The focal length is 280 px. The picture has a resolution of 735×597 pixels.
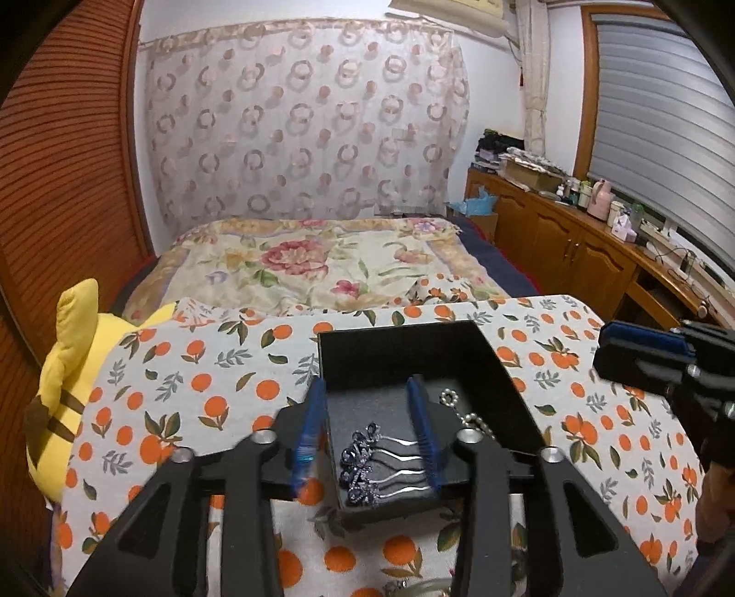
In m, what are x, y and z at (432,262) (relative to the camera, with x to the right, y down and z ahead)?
(0.242, -0.188, 1.033)

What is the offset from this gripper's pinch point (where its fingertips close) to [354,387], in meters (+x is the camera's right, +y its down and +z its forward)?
(-0.010, 0.027, 0.099)

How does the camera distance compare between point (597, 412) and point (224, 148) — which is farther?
point (224, 148)

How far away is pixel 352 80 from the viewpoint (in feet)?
4.607

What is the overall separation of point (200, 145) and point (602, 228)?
2.466 metres

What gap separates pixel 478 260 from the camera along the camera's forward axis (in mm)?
1087

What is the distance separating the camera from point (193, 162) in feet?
4.793

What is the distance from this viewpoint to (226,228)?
3.661 feet

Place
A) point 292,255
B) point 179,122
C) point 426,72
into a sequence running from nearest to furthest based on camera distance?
point 292,255 → point 179,122 → point 426,72

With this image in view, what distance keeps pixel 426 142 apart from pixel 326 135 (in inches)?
28.12

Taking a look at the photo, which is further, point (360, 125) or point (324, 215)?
point (324, 215)

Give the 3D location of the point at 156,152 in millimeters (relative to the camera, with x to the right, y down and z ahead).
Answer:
(-1462, -1113, 1312)

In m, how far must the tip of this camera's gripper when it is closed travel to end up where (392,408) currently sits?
0.099

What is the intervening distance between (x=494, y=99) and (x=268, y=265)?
211.9cm

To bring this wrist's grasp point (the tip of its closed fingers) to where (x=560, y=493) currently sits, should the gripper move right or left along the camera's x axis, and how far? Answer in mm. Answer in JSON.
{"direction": "right", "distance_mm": 48}

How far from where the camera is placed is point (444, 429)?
8.4 cm

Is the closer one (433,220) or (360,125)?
(433,220)

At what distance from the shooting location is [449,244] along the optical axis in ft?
3.882

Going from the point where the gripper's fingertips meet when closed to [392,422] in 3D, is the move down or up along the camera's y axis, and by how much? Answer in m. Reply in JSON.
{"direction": "down", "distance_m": 0.050}

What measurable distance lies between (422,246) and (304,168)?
1.126 m

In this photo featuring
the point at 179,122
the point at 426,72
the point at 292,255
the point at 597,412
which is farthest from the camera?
the point at 426,72

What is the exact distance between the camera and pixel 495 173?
5.723 feet

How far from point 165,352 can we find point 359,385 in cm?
20.9

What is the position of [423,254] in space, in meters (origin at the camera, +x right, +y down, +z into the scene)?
(0.222, -0.234, 1.096)

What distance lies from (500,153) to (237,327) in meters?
2.110

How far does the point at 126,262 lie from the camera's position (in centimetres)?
75.3

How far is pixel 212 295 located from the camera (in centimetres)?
76.4
